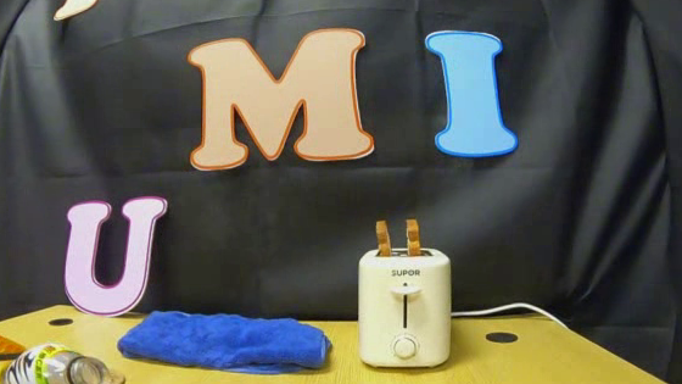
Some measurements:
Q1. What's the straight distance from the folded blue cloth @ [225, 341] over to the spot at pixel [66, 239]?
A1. 69.9 cm.

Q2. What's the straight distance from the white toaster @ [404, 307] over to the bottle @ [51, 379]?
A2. 41.7 cm.

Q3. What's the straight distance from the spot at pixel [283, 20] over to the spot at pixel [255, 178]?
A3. 45.5 cm.

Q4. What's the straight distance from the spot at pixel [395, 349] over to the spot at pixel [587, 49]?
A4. 79.9 cm.

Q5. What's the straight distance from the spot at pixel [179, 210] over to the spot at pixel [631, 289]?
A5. 102.5 cm.

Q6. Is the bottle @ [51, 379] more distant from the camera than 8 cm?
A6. Yes.

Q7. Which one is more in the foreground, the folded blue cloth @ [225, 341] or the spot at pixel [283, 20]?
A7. The folded blue cloth @ [225, 341].

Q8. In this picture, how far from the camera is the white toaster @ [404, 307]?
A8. 48.2 cm.

